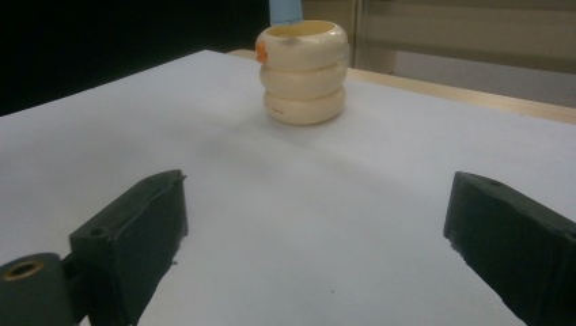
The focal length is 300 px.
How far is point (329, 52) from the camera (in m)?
0.303
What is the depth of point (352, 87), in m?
0.426
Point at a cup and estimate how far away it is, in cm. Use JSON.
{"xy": [303, 71], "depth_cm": 30.8}
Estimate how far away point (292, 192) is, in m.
0.258
